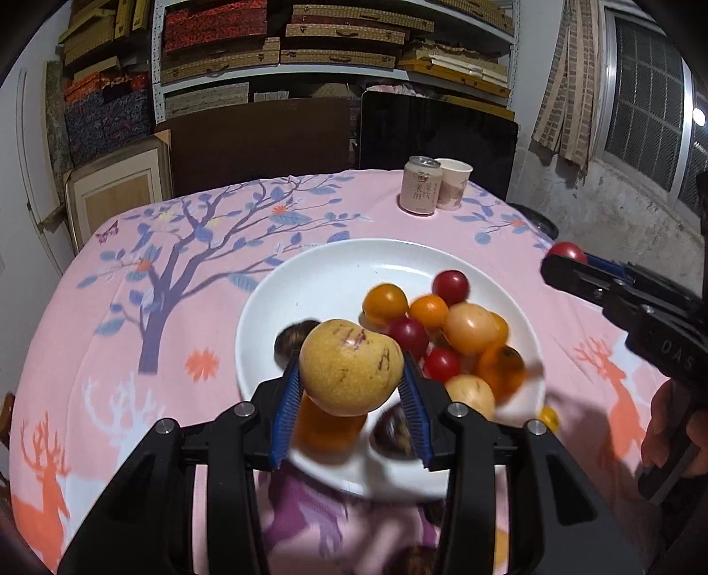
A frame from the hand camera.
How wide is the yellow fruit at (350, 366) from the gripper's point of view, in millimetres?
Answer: Close to 38 mm.
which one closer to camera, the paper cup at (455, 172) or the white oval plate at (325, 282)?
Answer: Looks like the white oval plate.
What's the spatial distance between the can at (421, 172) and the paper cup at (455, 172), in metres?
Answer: Close to 0.071 m.
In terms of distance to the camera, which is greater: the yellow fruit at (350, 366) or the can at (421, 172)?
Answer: The can is the more distant one.
